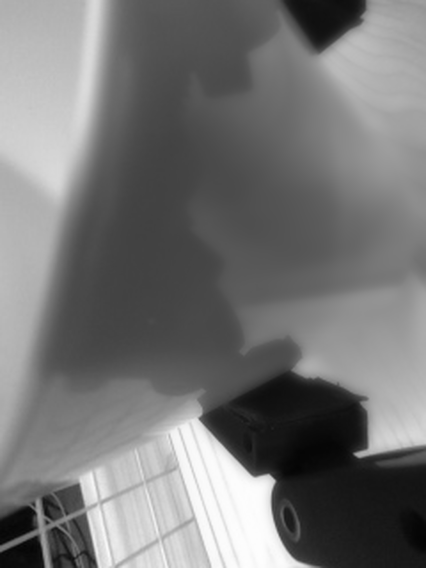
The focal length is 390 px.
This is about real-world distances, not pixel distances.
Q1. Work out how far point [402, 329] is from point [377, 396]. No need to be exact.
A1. ~3 cm

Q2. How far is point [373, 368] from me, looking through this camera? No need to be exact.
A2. ~15 cm

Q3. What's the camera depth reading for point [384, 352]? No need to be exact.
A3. ~15 cm

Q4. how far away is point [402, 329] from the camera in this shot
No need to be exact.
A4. ~14 cm

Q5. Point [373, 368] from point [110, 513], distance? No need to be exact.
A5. ~22 cm

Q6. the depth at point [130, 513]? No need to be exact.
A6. ~26 cm

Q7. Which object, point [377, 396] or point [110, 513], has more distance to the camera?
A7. point [110, 513]

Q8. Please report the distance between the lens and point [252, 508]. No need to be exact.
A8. ~19 cm

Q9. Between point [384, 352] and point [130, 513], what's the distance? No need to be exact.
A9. ~20 cm

